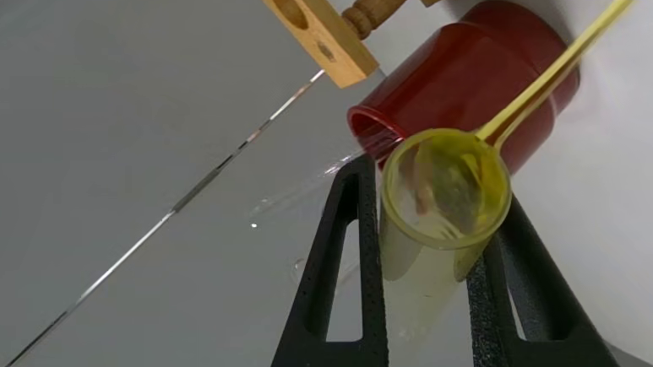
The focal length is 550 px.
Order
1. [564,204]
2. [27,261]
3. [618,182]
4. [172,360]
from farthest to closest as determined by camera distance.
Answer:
1. [172,360]
2. [27,261]
3. [564,204]
4. [618,182]

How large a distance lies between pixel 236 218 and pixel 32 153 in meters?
0.148

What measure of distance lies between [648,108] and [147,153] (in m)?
0.331

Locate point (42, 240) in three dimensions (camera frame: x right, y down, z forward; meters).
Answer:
(-0.201, 0.041, 0.405)

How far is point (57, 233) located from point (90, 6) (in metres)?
0.163

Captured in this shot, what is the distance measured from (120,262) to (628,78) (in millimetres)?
359

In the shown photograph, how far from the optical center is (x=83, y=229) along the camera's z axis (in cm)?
41.0

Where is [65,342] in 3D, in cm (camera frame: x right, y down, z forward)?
(-19.1, 11.7, 41.6)

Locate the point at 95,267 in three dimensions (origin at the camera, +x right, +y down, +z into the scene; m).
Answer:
(-0.169, 0.062, 0.416)

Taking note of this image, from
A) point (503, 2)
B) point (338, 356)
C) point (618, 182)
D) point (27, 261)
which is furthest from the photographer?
point (27, 261)

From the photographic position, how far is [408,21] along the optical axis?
1.143ft

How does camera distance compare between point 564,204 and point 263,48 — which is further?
point 263,48

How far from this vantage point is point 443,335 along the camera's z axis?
0.494 meters

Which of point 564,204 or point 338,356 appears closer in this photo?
point 338,356

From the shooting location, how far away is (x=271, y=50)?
43.0 centimetres

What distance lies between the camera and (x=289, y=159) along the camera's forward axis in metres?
0.441

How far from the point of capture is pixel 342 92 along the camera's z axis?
44.7 centimetres

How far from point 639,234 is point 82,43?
15.53 inches

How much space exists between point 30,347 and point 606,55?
421mm

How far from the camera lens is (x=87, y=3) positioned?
0.396m

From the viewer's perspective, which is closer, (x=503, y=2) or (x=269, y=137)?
(x=503, y=2)

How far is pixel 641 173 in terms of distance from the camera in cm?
27.4

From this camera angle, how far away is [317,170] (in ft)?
1.468
